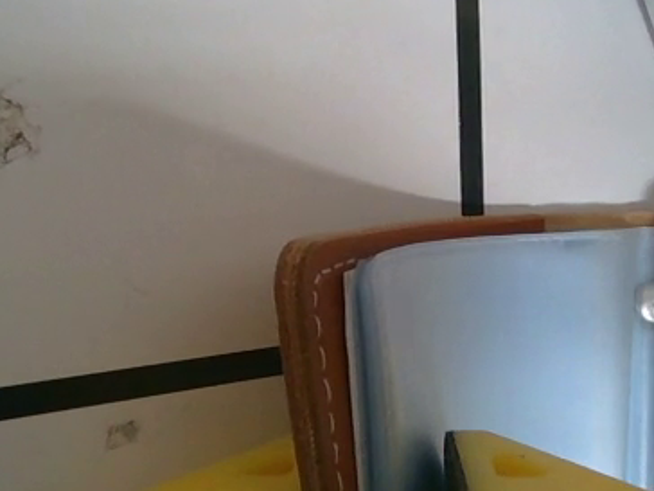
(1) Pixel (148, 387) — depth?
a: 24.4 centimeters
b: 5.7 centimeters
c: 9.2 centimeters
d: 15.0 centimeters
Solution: c: 9.2 centimeters
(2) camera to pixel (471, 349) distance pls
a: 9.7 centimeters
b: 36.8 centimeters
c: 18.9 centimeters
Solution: a: 9.7 centimeters
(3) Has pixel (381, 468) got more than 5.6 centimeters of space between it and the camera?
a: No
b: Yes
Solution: b: Yes
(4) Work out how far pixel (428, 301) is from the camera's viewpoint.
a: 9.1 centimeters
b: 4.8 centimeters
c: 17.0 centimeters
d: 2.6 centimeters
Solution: a: 9.1 centimeters
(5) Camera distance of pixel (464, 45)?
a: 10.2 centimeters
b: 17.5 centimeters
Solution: a: 10.2 centimeters
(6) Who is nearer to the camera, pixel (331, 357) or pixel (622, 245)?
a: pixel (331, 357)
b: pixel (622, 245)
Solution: a: pixel (331, 357)
